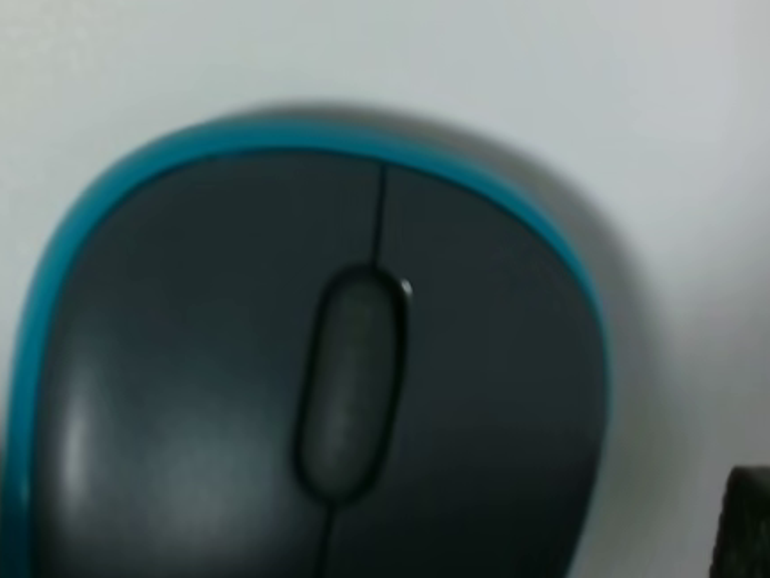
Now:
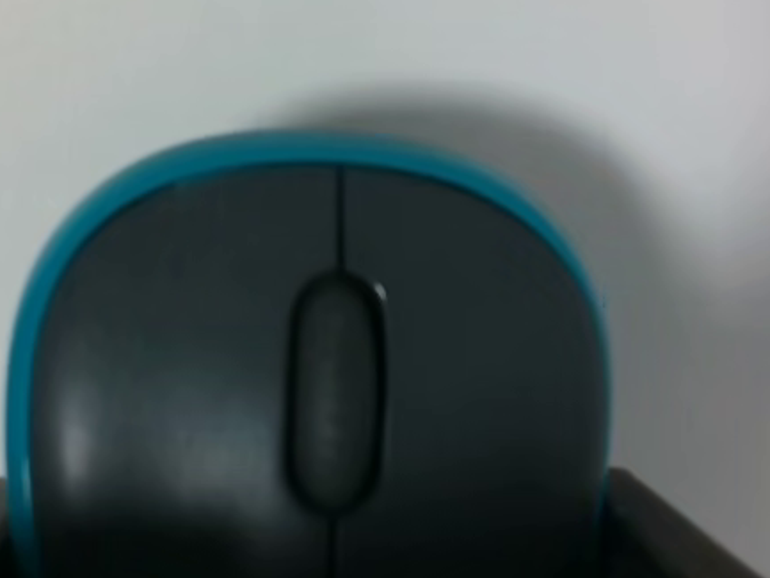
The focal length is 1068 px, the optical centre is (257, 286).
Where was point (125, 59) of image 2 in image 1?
[127, 110]
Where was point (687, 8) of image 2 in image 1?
[759, 56]
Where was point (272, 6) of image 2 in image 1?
[294, 52]
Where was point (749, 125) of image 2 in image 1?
out of view
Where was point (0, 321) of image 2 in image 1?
out of view
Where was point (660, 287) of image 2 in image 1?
[719, 360]
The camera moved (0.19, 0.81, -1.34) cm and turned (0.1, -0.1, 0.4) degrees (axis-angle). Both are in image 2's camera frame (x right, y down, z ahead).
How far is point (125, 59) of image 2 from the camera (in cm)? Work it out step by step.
In image 1: (127, 110)
Lens distortion: small
Without the rotation = (127, 110) rotated by (-0.1, 0.1, -0.4) degrees = (128, 113)
Disparity in y = 113 - 59 = 54 px
Pixels from centre = 113 - 286 = -173 px
Depth = (focal length × move down - pixels from centre × move ahead) / disparity = (1068 × 0.81 - (-173) × (-1.34)) / 54 = (865.08 - 231.82) / 54 = 633.26 / 54 = 11.7 cm
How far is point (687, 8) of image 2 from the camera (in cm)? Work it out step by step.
In image 1: (759, 56)
Lens distortion: small
Without the rotation = (759, 56) rotated by (-0.1, 0.1, -0.4) degrees = (759, 54)
Disparity in x = 759 - 687 = 72 px
Pixels from centre = 759 - 257 = 502 px
Depth = (focal length × move right - pixels from centre × move ahead) / disparity = (1068 × 0.19 - 502 × (-1.34)) / 72 = (202.92 - (-672.68)) / 72 = 875.6 / 72 = 12.2 cm
